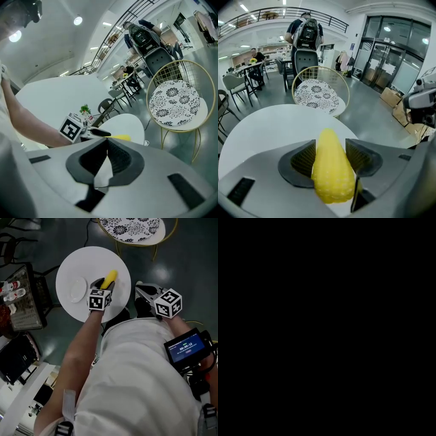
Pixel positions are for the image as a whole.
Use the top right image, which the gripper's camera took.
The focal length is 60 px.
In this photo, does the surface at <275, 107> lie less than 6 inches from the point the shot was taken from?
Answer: nope
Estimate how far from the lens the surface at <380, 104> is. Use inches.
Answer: 82
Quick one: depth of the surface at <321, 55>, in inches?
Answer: 170
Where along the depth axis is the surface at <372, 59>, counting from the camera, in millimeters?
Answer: 2843
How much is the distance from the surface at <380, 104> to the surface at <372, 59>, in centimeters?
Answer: 304
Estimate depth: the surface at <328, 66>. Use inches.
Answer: 169
